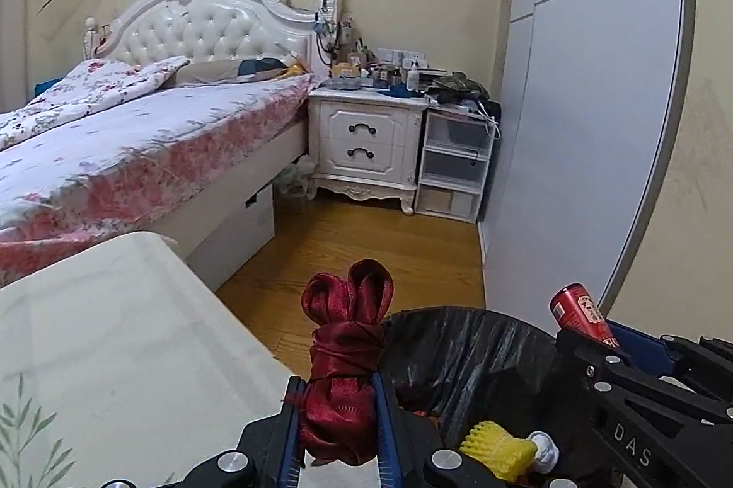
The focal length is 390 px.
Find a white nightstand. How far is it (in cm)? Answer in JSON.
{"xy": [362, 135], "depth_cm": 166.7}
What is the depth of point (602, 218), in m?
0.482
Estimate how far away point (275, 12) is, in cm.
169.6
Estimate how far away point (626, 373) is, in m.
0.110
